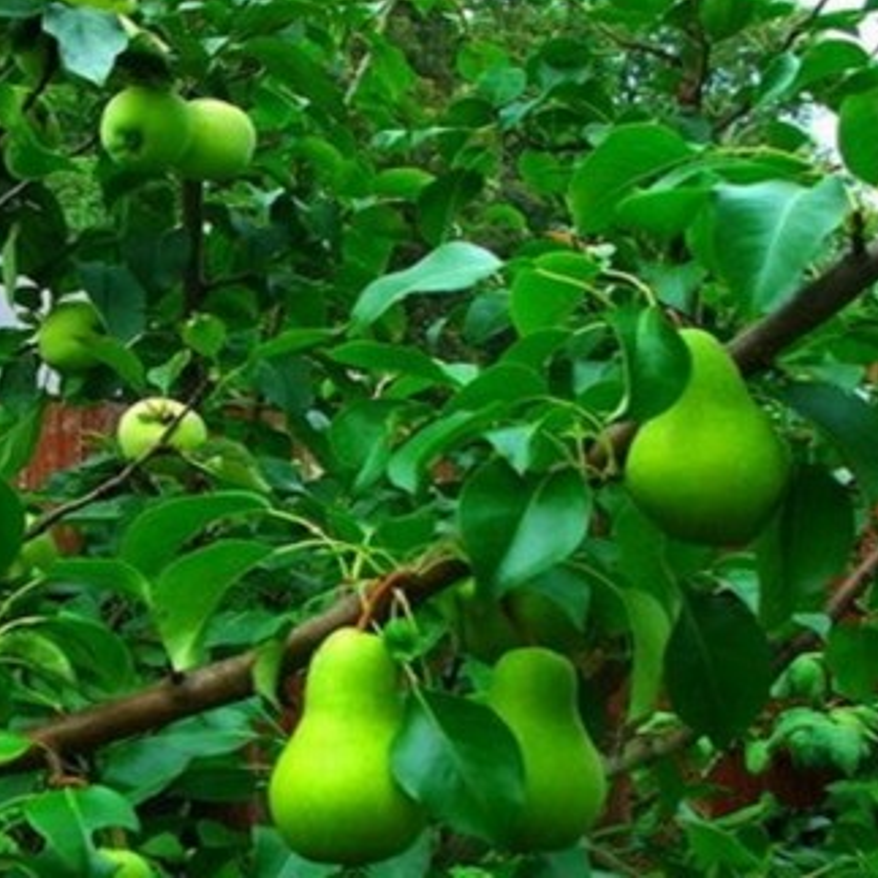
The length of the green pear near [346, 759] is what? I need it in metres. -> Probably 0.10 metres.
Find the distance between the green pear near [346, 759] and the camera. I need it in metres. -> Close to 1.24 metres.
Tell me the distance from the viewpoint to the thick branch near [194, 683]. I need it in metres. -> The depth is 1.40 metres.
